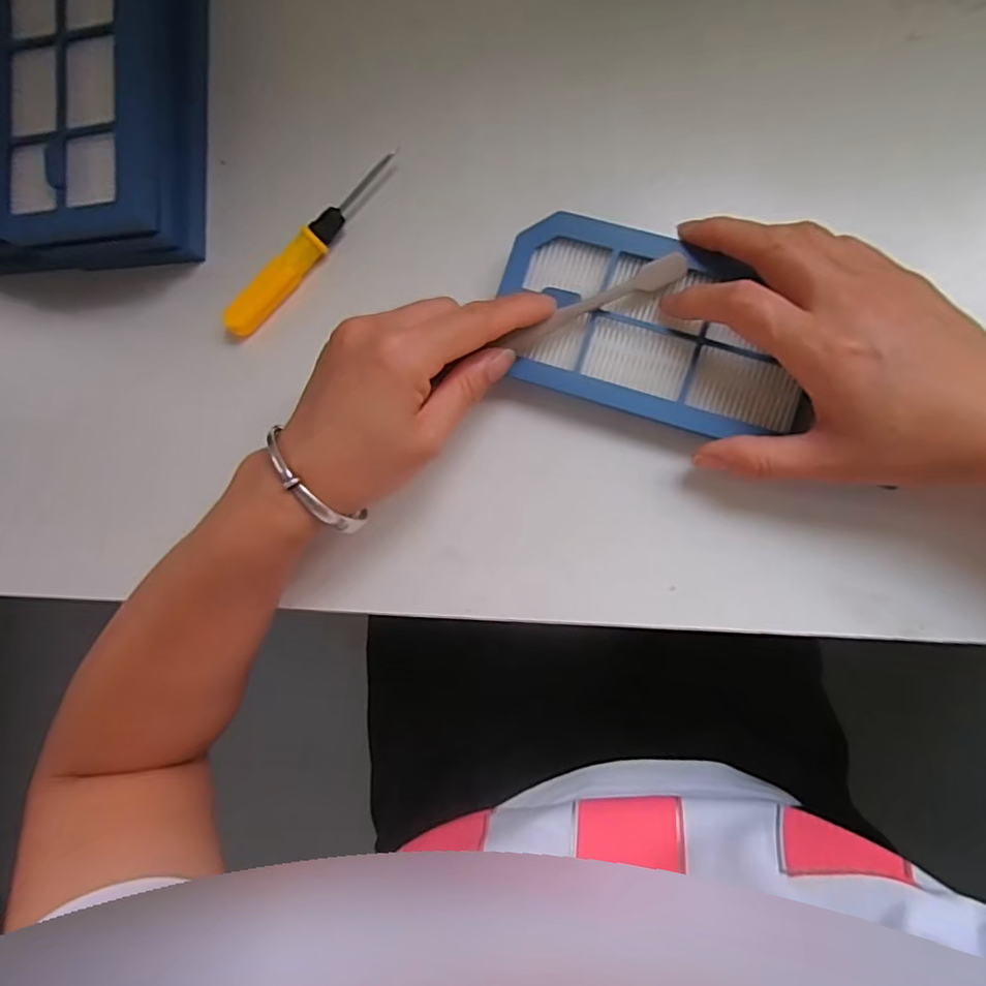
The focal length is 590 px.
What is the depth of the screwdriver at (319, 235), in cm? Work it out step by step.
Edges: (394, 156), (226, 332)
Actual size across the line of sight ≈ 13.8 cm
Size in the image = √((394 − 226)² + (332 − 156)²) = 243 px
Depth = focal length × actual size ÷ size in the image = 590 × 13.8 ÷ 243 = 33.5 cm
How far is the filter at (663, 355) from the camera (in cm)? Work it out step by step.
Edges: (498, 293), (796, 384)
Actual size across the line of sight ≈ 15.5 cm
Size in the image = √((796 − 498)² + (384 − 293)²) = 312 px
Depth = focal length × actual size ÷ size in the image = 590 × 15.5 ÷ 312 = 29.3 cm
